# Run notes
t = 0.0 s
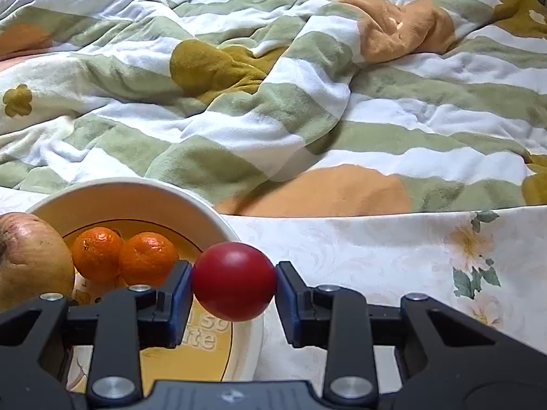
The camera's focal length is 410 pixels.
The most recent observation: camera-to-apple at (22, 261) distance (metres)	0.202
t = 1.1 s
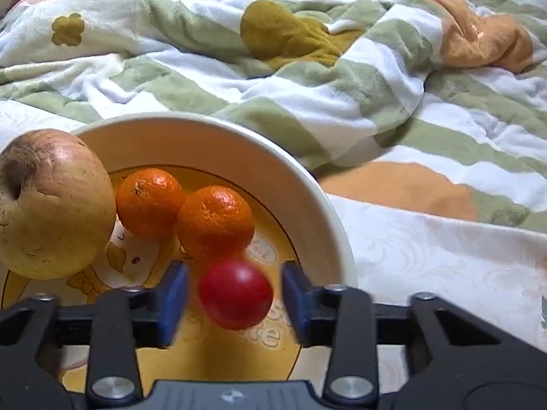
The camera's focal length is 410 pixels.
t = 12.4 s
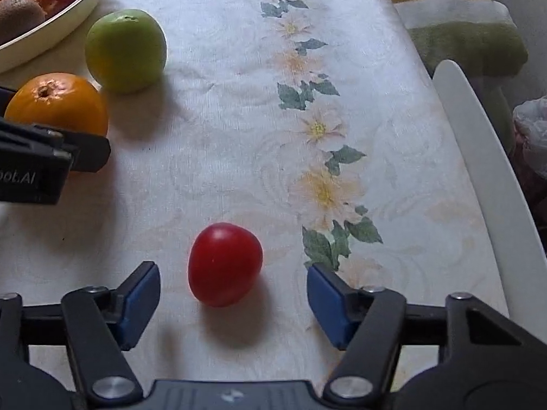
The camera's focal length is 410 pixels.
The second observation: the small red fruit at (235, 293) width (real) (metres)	0.030
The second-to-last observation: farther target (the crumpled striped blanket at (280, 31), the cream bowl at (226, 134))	crumpled striped blanket
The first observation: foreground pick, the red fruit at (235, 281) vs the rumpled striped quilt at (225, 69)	red fruit
